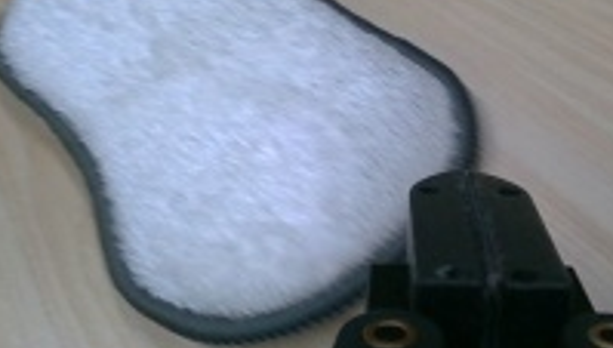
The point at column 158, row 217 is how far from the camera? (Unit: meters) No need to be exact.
Approximately 0.18 m.

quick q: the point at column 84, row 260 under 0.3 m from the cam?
Yes.

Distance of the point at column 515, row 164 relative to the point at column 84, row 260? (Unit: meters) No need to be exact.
Approximately 0.12 m.

